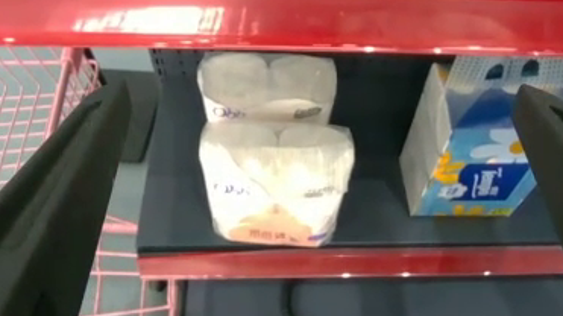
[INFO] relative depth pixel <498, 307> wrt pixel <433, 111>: 519 mm.
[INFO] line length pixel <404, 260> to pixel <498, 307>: 540 mm.
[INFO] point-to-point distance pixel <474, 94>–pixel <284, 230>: 276 mm.
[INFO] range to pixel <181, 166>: 729 mm.
